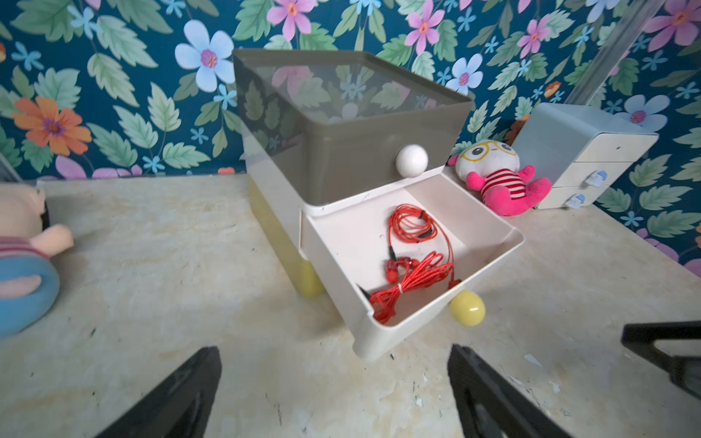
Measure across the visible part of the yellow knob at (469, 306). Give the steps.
Physical size ≈ 2.7 cm
Endpoints: (456, 320), (479, 297)
Apparent size = sqrt((479 - 456)^2 + (320 - 297)^2) = 33 px
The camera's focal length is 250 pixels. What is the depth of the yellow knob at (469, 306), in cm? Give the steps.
Depth = focal length * physical size / apparent size = 250 * 2.7 / 33 = 20.5 cm
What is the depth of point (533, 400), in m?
0.268
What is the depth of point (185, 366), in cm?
8.3
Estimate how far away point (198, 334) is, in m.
0.269
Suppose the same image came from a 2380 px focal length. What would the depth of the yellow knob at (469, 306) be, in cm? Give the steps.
Depth = focal length * physical size / apparent size = 2380 * 2.7 / 33 = 194.7 cm
